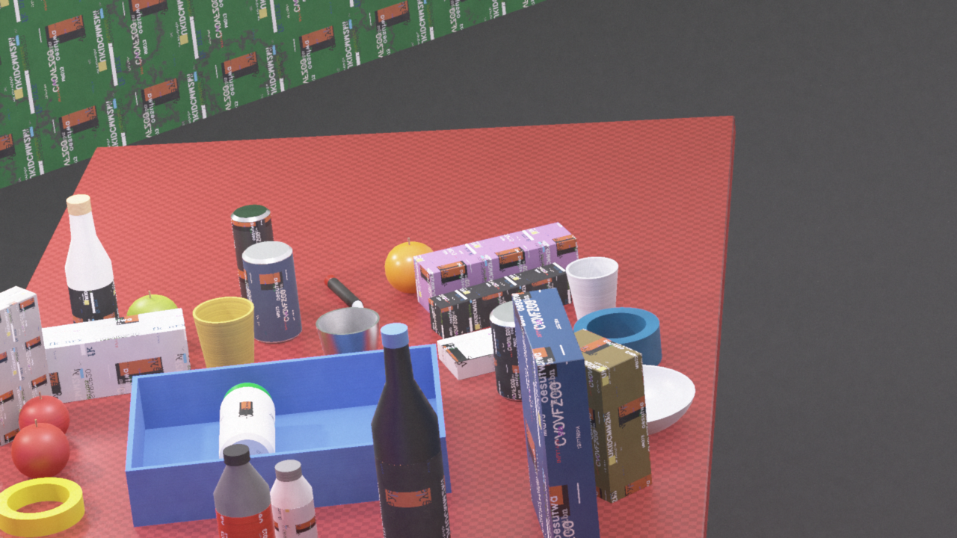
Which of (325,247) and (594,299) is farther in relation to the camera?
(325,247)

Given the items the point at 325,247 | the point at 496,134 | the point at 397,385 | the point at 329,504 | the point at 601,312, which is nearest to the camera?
the point at 397,385

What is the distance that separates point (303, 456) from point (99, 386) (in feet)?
1.488

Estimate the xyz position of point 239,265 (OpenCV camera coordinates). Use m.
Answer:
(-0.319, -0.004, 4.711)

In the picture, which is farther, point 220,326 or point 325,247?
point 325,247

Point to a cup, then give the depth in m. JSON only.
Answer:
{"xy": [593, 284], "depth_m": 4.539}

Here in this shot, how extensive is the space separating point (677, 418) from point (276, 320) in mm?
622

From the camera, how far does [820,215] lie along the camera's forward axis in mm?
6605

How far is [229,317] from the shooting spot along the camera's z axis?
14.815 feet

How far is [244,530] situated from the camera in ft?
13.042

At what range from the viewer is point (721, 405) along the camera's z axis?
19.430 feet

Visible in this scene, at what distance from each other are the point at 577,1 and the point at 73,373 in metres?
3.450

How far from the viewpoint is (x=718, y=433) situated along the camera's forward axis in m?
5.828

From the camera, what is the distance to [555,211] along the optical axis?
16.213 feet

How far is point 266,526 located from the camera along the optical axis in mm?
3987

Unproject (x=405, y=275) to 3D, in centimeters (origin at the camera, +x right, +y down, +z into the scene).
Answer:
(-9.7, 0.8, 469.3)

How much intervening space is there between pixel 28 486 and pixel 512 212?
970mm

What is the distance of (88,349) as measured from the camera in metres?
4.494
